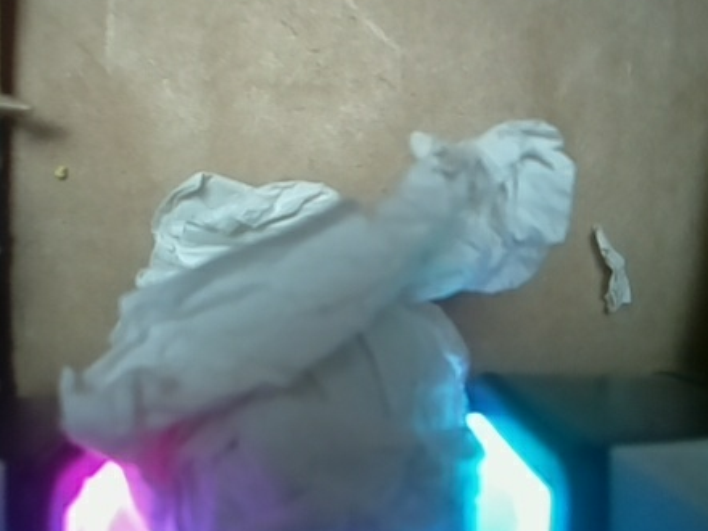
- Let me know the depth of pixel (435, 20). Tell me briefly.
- I'd estimate 7.3 centimeters.
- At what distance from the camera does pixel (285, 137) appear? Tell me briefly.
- It's roughly 7.3 centimeters from the lens.
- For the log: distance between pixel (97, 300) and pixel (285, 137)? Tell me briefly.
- About 3.6 centimeters, straight-line.
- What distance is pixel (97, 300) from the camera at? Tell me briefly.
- Maybe 7.3 centimeters.
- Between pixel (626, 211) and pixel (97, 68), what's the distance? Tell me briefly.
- 7.8 centimeters
